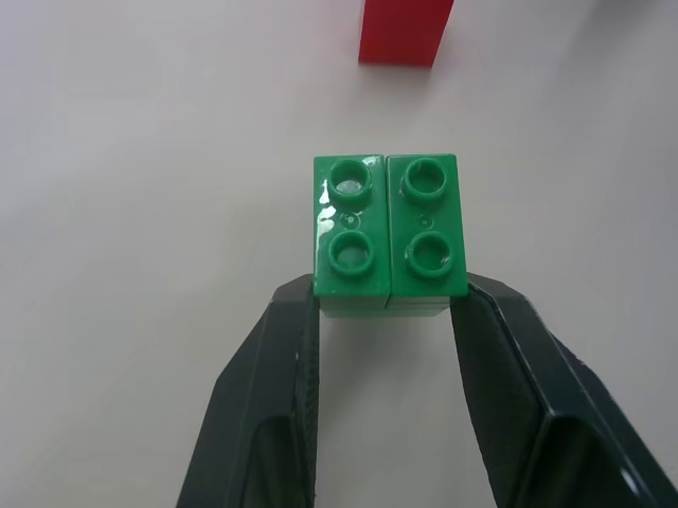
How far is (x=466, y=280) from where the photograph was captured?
3.43 inches

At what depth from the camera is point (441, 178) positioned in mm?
93

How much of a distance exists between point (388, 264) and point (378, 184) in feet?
0.06

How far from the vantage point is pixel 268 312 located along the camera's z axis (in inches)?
3.15

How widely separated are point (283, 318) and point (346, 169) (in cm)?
3.8

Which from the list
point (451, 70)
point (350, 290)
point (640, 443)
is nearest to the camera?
point (640, 443)

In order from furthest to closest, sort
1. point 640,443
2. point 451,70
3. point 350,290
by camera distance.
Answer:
point 451,70
point 350,290
point 640,443

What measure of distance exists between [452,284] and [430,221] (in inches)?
0.57

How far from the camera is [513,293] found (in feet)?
0.27

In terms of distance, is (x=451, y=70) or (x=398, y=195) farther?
(x=451, y=70)

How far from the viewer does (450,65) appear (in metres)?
0.17

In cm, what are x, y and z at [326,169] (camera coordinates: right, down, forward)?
(-0.3, -2.0, 9.6)

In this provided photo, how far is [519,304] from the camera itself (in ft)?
0.25

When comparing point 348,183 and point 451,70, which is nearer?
point 348,183

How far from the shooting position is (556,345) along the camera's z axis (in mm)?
66

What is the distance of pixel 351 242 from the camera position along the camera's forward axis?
3.59 inches

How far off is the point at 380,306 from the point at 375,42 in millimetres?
116

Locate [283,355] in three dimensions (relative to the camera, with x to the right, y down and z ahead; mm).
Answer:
(-9, 16, 67)

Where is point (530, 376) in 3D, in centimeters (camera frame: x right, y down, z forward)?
(2.9, 1.8, 6.2)

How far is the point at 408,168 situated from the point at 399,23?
3.73 inches

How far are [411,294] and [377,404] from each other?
27mm

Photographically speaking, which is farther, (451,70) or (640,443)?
(451,70)

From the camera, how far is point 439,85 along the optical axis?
0.562 ft
